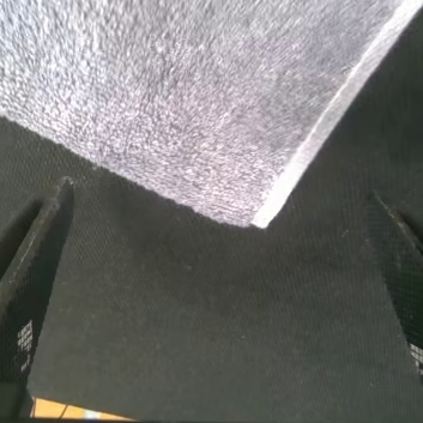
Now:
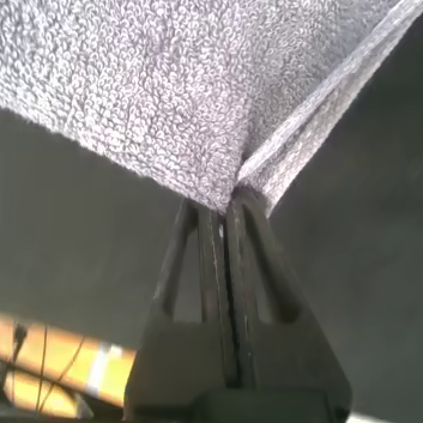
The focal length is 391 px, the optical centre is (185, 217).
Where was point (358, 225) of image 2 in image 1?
[304, 286]
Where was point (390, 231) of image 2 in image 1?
[334, 290]
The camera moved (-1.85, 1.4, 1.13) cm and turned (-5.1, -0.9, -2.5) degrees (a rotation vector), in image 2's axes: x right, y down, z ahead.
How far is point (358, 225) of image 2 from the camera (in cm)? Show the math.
Match in image 1: (304, 286)
Lens distortion: small
Without the rotation = (304, 286) rotated by (5.1, 0.9, 2.5) degrees = (307, 256)
Shift in x = 307 − 358 = -51 px
Pixels from centre = 307 − 185 = 122 px
Depth = (focal length × move right − pixels from centre × move ahead) ÷ shift = (391 × (-1.85) − 122 × 1.13) ÷ (-51) = (-723.35 − 137.86) ÷ (-51) = -861.21 ÷ (-51) = 16.9 cm
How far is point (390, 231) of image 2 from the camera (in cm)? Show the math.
Match in image 1: (334, 290)
Lens distortion: small
Without the rotation = (334, 290) rotated by (5.1, 0.9, 2.5) degrees = (336, 261)
Shift in x = 336 − 390 = -54 px
Pixels from centre = 336 − 185 = 151 px
Depth = (focal length × move right − pixels from centre × move ahead) ÷ shift = (391 × (-1.85) − 151 × 1.13) ÷ (-54) = (-723.35 − 170.63) ÷ (-54) = -893.98 ÷ (-54) = 16.6 cm
